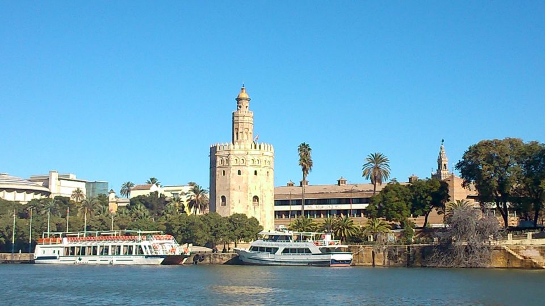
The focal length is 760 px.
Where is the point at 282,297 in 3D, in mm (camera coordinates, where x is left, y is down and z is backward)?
(-594, 8633, -45562)

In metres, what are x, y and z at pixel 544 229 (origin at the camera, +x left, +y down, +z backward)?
(-25.63, 7.26, -71.94)

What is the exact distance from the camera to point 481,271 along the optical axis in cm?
6219

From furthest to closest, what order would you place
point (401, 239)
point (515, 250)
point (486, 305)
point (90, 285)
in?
point (401, 239), point (515, 250), point (90, 285), point (486, 305)

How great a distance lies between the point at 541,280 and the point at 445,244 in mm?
16191

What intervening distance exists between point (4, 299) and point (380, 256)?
3867 cm

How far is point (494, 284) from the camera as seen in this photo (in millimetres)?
50312

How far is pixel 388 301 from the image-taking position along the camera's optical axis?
141 ft

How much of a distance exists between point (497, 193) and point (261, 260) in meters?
24.5

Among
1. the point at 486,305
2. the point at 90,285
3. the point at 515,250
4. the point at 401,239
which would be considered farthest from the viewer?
the point at 401,239

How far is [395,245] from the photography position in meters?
73.7

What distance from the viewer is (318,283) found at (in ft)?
178

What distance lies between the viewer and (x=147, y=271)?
7006 centimetres

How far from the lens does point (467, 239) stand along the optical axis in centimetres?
6631

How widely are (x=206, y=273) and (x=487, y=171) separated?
29.3 meters

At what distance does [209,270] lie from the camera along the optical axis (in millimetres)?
70125

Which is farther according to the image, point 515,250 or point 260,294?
point 515,250

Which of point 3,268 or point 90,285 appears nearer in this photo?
point 90,285

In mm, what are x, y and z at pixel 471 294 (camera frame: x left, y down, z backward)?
(-11751, 8398, -45031)

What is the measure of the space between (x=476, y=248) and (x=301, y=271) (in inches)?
605

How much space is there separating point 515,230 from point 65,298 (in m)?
46.0

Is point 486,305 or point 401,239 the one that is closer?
point 486,305

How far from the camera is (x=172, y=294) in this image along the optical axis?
47.2 m
